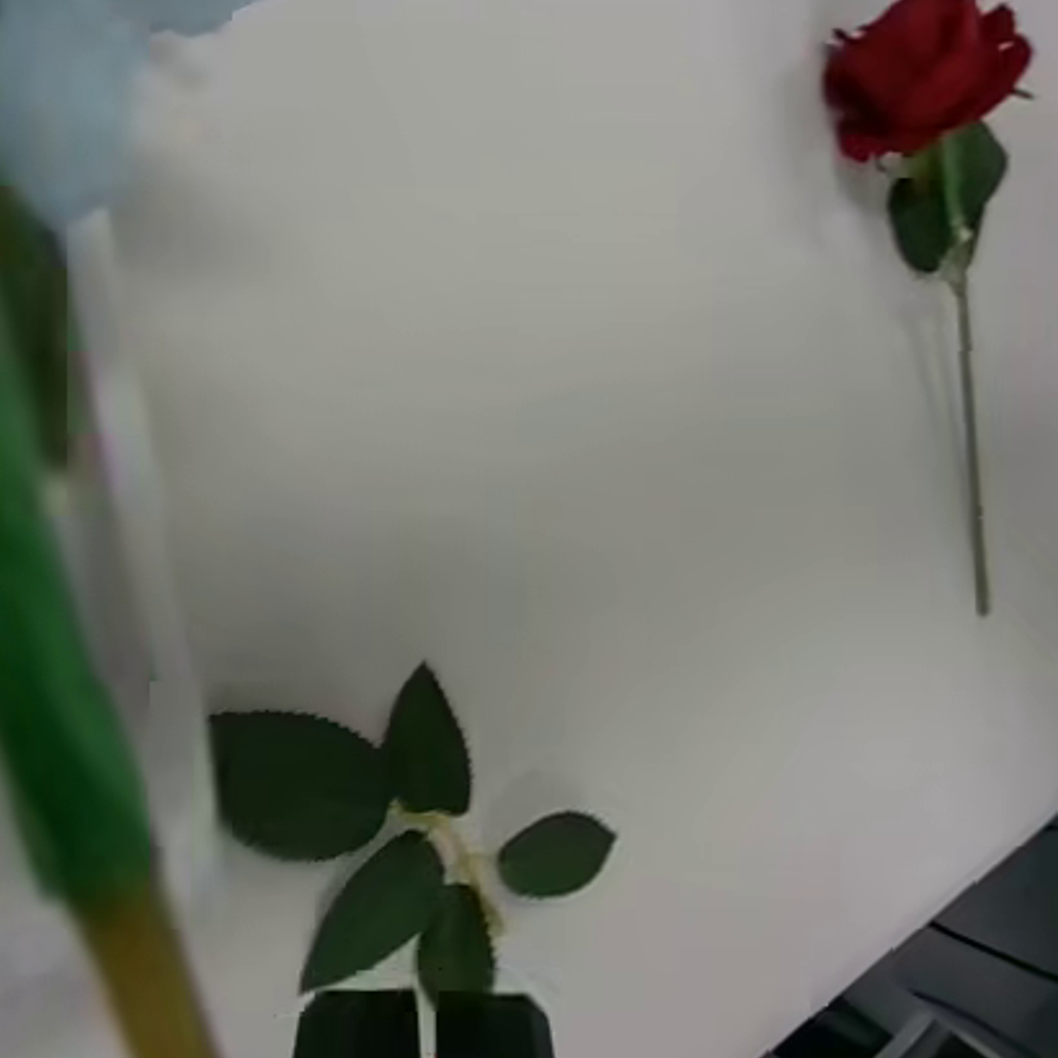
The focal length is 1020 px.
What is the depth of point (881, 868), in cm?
47.5
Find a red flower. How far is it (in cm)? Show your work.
Pixel: (930, 60)
Edge pixels: (888, 9), (952, 127)
Size in the image = sqrt((952 - 888)^2 + (127 - 9)^2) = 134 px
Actual size: about 6.1 cm
Distance = focal length * actual size / size in the image = 1020 * 6.1 / 134 = 46.4 cm
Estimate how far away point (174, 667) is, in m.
0.27
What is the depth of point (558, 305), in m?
0.39
